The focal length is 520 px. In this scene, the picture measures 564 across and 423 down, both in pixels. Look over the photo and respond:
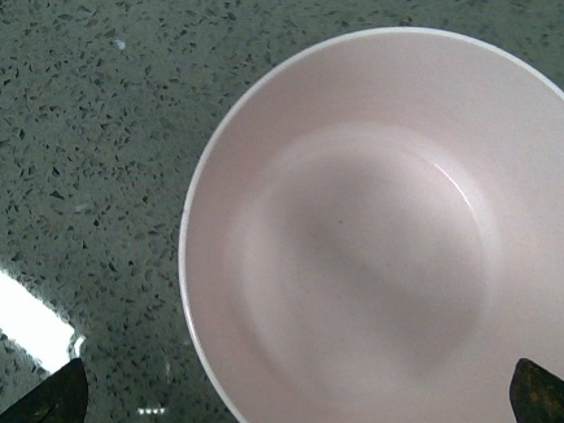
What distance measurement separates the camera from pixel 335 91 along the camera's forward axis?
151 millimetres

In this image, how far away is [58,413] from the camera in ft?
0.266

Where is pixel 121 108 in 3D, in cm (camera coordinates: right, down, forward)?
(-5.3, -3.4, 17.0)

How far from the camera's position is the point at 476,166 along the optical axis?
17.2 centimetres

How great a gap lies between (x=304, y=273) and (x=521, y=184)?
72 millimetres

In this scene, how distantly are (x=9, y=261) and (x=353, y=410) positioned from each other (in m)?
0.118

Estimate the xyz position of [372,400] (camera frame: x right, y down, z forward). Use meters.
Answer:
(0.029, 0.061, 0.165)

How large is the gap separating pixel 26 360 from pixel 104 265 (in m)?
0.038

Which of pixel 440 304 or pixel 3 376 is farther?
pixel 440 304

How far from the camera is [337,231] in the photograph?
0.175 meters

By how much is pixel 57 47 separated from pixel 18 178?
0.046m

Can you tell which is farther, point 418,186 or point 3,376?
point 418,186

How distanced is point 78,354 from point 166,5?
119 millimetres

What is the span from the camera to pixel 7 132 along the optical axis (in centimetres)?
16.3

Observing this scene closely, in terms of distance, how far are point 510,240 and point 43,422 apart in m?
0.147

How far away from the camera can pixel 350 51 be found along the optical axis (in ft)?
0.452

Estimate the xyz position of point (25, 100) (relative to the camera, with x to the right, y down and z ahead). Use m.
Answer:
(-0.084, -0.036, 0.166)

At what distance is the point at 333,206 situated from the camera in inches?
6.92

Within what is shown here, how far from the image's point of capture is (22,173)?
162 millimetres

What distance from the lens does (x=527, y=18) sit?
0.200m

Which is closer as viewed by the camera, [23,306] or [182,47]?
[23,306]
